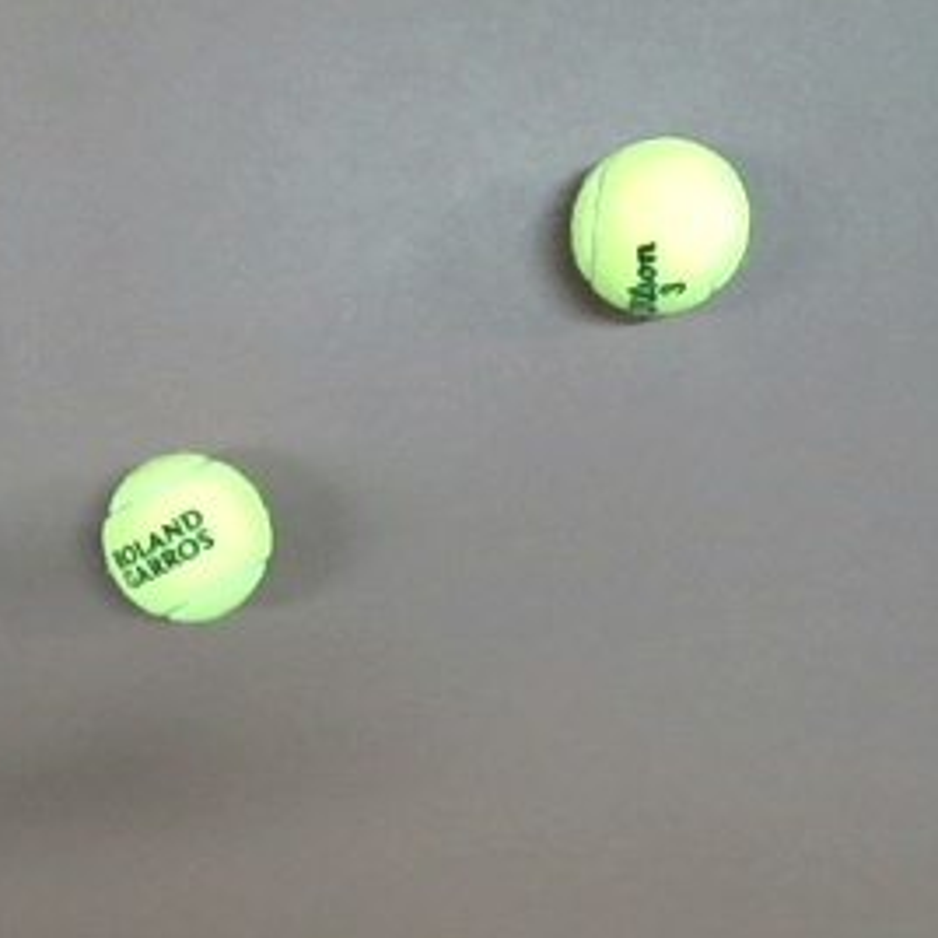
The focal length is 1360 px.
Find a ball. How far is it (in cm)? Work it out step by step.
Location: (663, 211)
Opposite edges: (572, 225), (747, 225)
Size in pixels = 747 - 572 = 175 px
True size ≈ 6.6 cm
Distance = focal length * true size / size in pixels = 1360 * 6.6 / 175 = 51.3 cm
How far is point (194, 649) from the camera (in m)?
0.60
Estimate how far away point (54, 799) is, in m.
0.62
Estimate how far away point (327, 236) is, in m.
0.56
